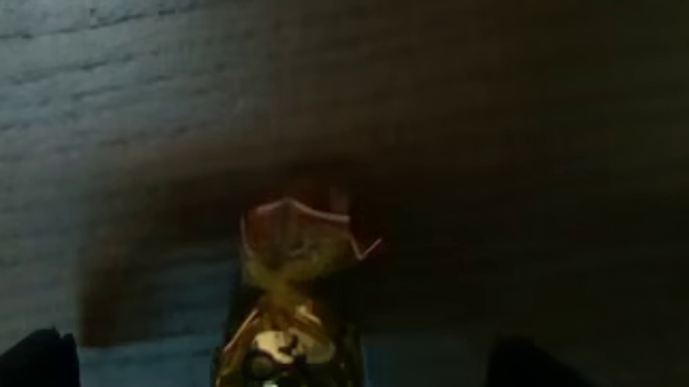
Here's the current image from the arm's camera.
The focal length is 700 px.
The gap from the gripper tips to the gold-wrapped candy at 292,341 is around 0.4 inches.
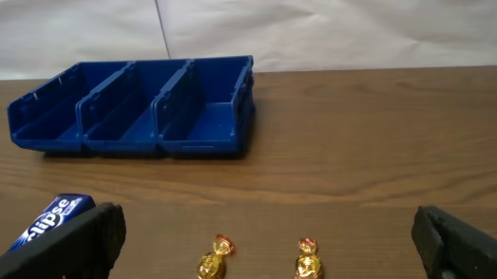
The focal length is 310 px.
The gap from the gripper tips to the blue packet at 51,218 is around 11.6 inches.
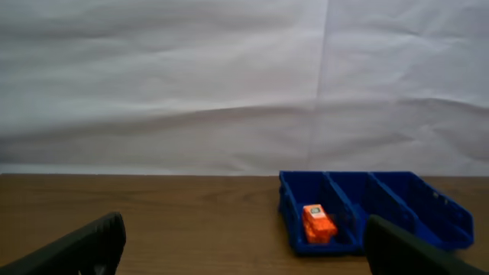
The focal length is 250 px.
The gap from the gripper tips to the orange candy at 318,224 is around 14.6 inches.
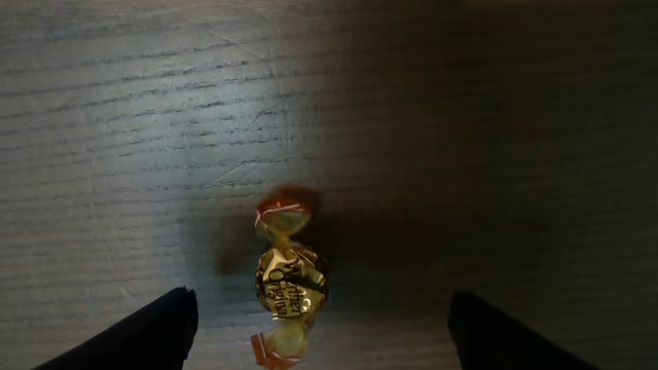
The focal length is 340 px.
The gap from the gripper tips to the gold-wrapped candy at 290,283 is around 0.5 inches.
